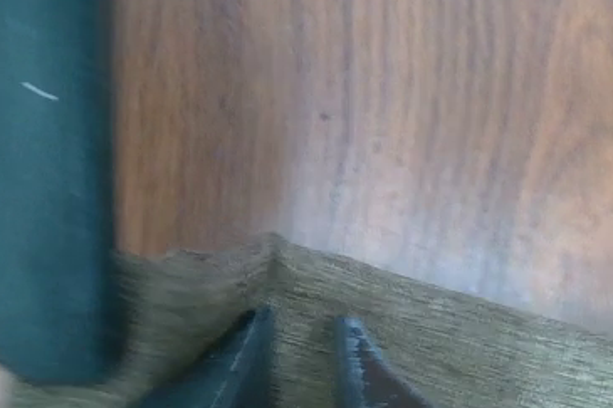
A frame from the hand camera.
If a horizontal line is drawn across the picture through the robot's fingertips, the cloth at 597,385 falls below it.
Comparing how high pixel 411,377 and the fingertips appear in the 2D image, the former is lower.
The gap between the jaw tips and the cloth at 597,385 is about 7.4 cm.
